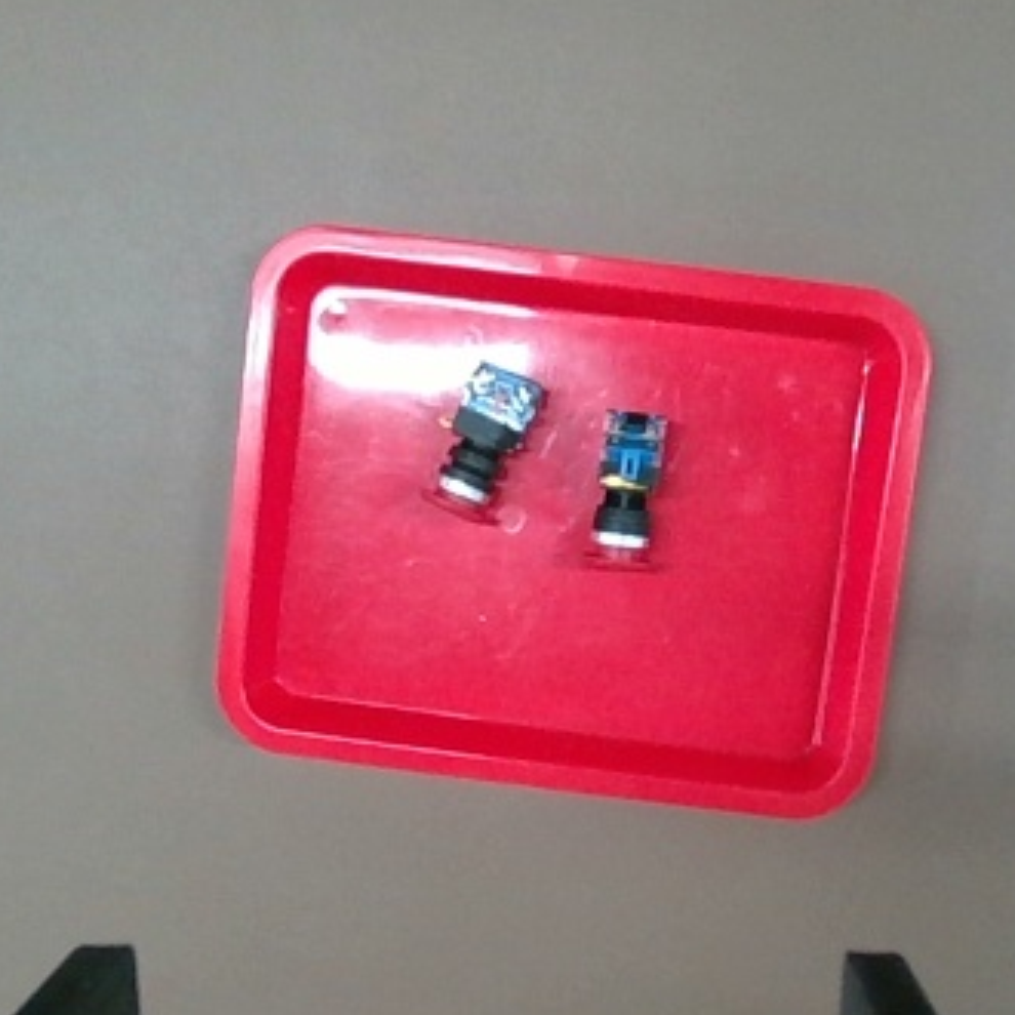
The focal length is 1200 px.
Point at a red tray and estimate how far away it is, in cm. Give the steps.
Position in the image: (404, 635)
Edge pixels: (236, 481), (899, 561)
Apparent size = sqrt((899 - 236)^2 + (561 - 481)^2) = 668 px
Actual size: about 33.2 cm
Depth = focal length * actual size / apparent size = 1200 * 33.2 / 668 = 59.6 cm
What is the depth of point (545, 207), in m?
0.60
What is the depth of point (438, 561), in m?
0.62
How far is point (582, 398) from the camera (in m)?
0.61
